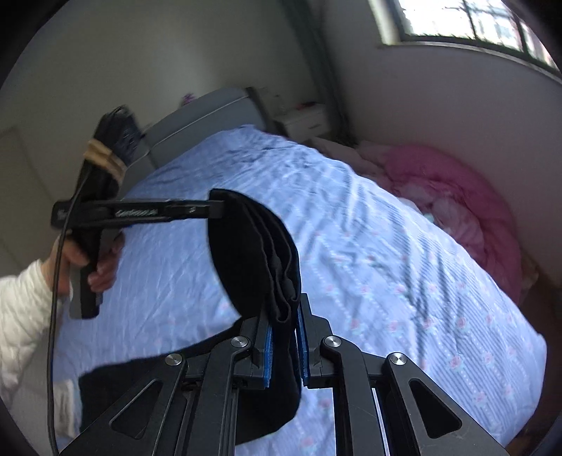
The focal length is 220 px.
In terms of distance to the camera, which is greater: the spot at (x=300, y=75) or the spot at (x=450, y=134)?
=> The spot at (x=300, y=75) is the more distant one.
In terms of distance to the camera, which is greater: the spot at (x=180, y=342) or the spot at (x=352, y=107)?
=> The spot at (x=352, y=107) is the more distant one.
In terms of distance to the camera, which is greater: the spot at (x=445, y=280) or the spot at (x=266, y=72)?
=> The spot at (x=266, y=72) is the more distant one.
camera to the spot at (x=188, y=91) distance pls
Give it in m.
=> It's about 1.36 m away.
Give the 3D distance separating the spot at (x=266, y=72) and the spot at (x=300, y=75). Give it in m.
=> It's about 0.32 m.
